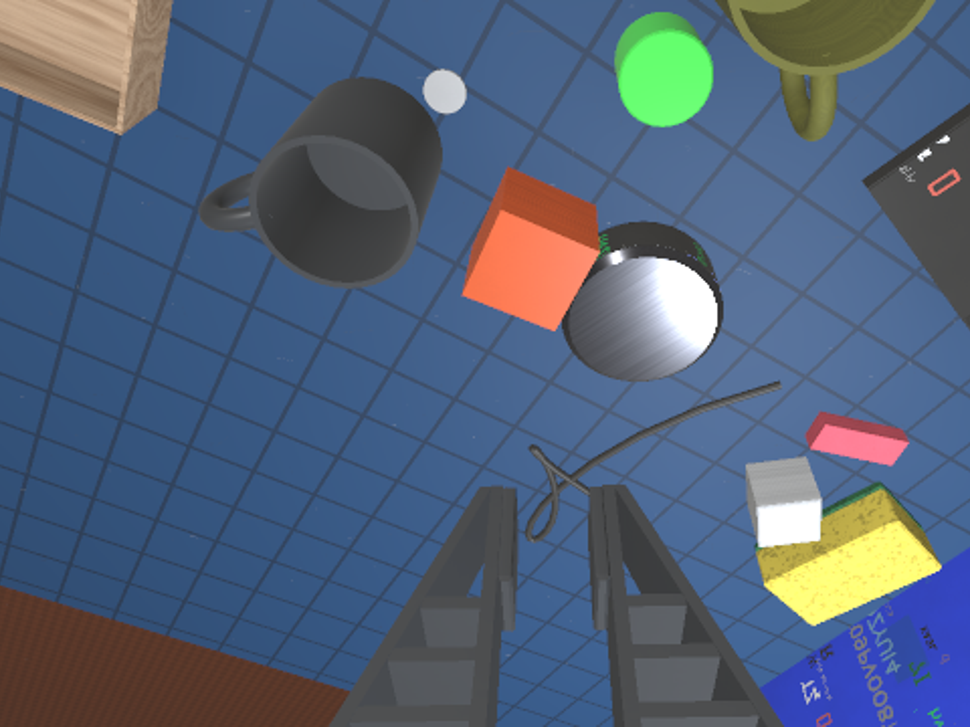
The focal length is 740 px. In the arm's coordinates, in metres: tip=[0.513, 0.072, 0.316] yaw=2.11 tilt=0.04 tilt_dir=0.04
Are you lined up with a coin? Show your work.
Coin: at (445, 91)
Spot straight below the gripper: (561, 28)
Error right in the picture: about -0.055 m
Error up in the picture: about -0.027 m
Picture right, in the arm's axes = (cos(yaw), sin(yaw)) = (cos(2.11), sin(2.11)) = (-0.513, 0.858)
Picture up, in the arm's axes = (-sin(yaw), cos(yaw)) = (-0.858, -0.513)
Move = error right * picture right + error up * picture up = -0.055 * (-0.513, 0.858) + (-0.027) * (-0.858, -0.513) = (0.051, -0.033) m
New position = tip + move = (0.513, 0.072) + (0.051, -0.033) = (0.564, 0.039) m
Distance to move = sqrt(0.051^2 + (-0.033)^2) = 0.061 m
Lined up (within 0.02 m)? 0.061 >= 0.02, so no
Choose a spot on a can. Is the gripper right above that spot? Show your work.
Can: at (645, 303)
Spot straight below the gripper: (561, 28)
Error right in the picture: about 0.043 m
Error up in the picture: about -0.123 m
Picture right, in the arm's axes = (cos(yaw), sin(yaw)) = (cos(2.11), sin(2.11)) = (-0.513, 0.858)
Picture up, in the arm's axes = (-sin(yaw), cos(yaw)) = (-0.858, -0.513)
Move = error right * picture right + error up * picture up = 0.043 * (-0.513, 0.858) + (-0.123) * (-0.858, -0.513) = (0.083, 0.100) m
New position = tip + move = (0.513, 0.072) + (0.083, 0.100) = (0.596, 0.172) m
Distance to move = sqrt(0.083^2 + 0.100^2) = 0.130 m
Lined up (within 0.02 m)? 0.130 >= 0.02, so no
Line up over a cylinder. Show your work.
Cylinder: at (663, 69)
Spot straight below the gripper: (561, 28)
Error right in the picture: about 0.043 m
Error up in the picture: about -0.008 m
Picture right, in the arm's axes = (cos(yaw), sin(yaw)) = (cos(2.11), sin(2.11)) = (-0.513, 0.858)
Picture up, in the arm's axes = (-sin(yaw), cos(yaw)) = (-0.858, -0.513)
Move = error right * picture right + error up * picture up = 0.043 * (-0.513, 0.858) + (-0.008) * (-0.858, -0.513) = (-0.015, 0.041) m
New position = tip + move = (0.513, 0.072) + (-0.015, 0.041) = (0.498, 0.113) m
Distance to move = sqrt((-0.015)^2 + 0.041^2) = 0.044 m
Lined up before moving (within 0.02 m)? 0.044 >= 0.02, so no
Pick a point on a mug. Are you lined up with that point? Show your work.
Mug: at (338, 188)
Spot straight below the gripper: (561, 28)
Error right in the picture: about -0.112 m
Error up in the picture: about -0.074 m
Picture right, in the arm's axes = (cos(yaw), sin(yaw)) = (cos(2.11), sin(2.11)) = (-0.513, 0.858)
Picture up, in the arm's axes = (-sin(yaw), cos(yaw)) = (-0.858, -0.513)
Move = error right * picture right + error up * picture up = -0.112 * (-0.513, 0.858) + (-0.074) * (-0.858, -0.513) = (0.121, -0.058) m
New position = tip + move = (0.513, 0.072) + (0.121, -0.058) = (0.634, 0.014) m
Distance to move = sqrt(0.121^2 + (-0.058)^2) = 0.134 m
Lined up (within 0.02 m)? 0.134 >= 0.02, so no
